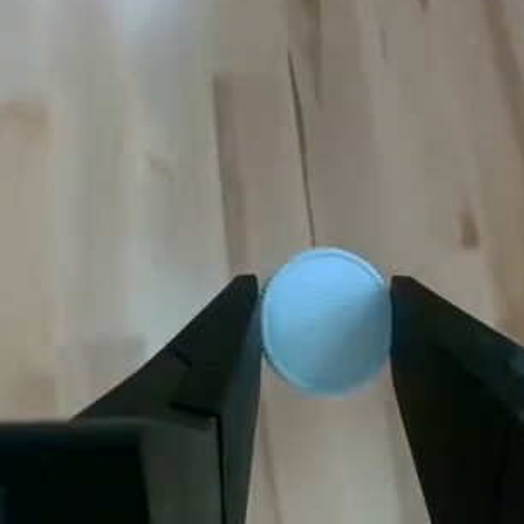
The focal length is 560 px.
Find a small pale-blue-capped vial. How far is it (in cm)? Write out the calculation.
Pixel: (324, 298)
Opposite edges: (326, 249), (326, 396)
Size in the image = 396 - 249 = 147 px
Physical size ≈ 2.6 cm
Depth = focal length * physical size / size in the image = 560 * 2.6 / 147 = 9.9 cm
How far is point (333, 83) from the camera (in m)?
0.312
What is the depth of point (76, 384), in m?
0.268
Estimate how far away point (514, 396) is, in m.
0.064
